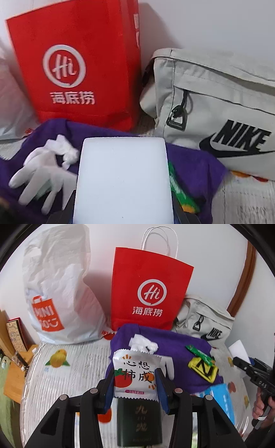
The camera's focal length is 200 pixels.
Find the distance between pixel (x=105, y=48) and the camera.
a: 99.6 centimetres
b: 30.2 centimetres
c: 54.9 centimetres
d: 180.8 centimetres
Answer: b
Give me the depth of the white sponge block located at (x=123, y=209).
a: 8.5 centimetres
b: 16.0 centimetres
c: 56.3 centimetres
d: 30.0 centimetres
Answer: a
Which is farther from the spot the photo was taken from, pixel (x=197, y=26) or pixel (x=241, y=196)?
a: pixel (x=241, y=196)
b: pixel (x=197, y=26)
Answer: b
distance from the white sponge block located at (x=123, y=209) to pixel (x=238, y=10)?
a: 41.8 centimetres
b: 72.2 centimetres
Answer: a
Give me the depth of the grey Nike pouch located at (x=235, y=113).
a: 27.5 centimetres
b: 39.3 centimetres
c: 19.2 centimetres
d: 13.4 centimetres
Answer: a
From this vantage point, how far off is pixel (x=200, y=177)?
a: 73.7 centimetres
b: 45.0 centimetres
c: 27.4 centimetres
d: 120.7 centimetres
Answer: c
Please determine whether pixel (x=238, y=10) is closer to the camera than pixel (x=258, y=113).
a: Yes
b: No
Answer: b
